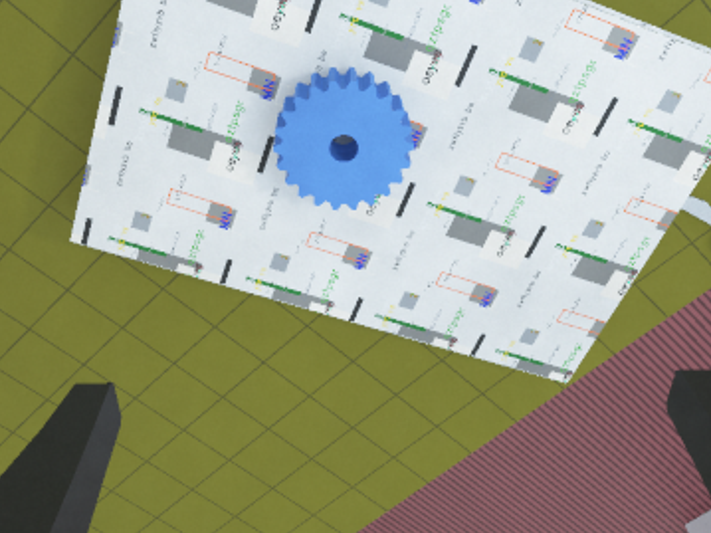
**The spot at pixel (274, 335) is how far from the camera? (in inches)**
roughly 14.0 inches

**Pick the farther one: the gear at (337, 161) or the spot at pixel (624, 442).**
the spot at pixel (624, 442)

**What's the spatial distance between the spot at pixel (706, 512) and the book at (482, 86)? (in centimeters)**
roughly 141.3 centimeters

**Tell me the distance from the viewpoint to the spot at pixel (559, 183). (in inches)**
roughly 11.2 inches

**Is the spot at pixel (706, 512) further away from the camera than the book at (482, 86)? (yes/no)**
yes

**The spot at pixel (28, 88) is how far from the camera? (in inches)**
roughly 11.2 inches

